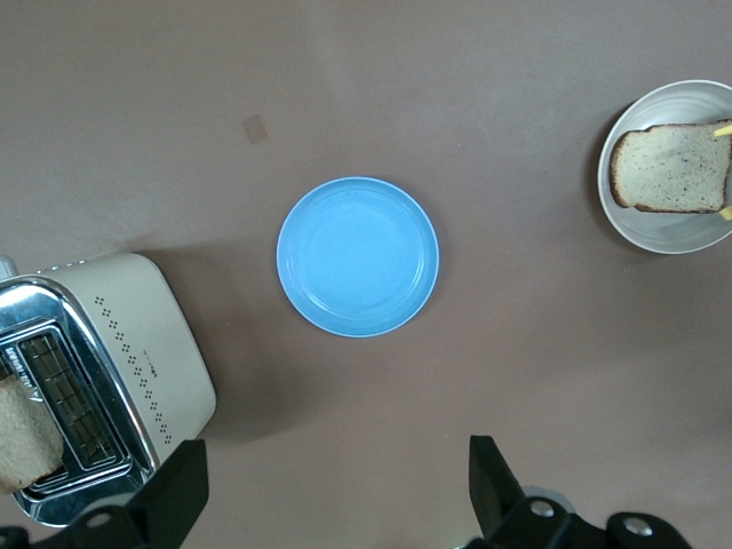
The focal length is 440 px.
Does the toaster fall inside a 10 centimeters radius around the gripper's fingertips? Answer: no
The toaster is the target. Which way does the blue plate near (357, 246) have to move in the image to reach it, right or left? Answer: left
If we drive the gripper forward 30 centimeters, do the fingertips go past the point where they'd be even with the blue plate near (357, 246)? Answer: no
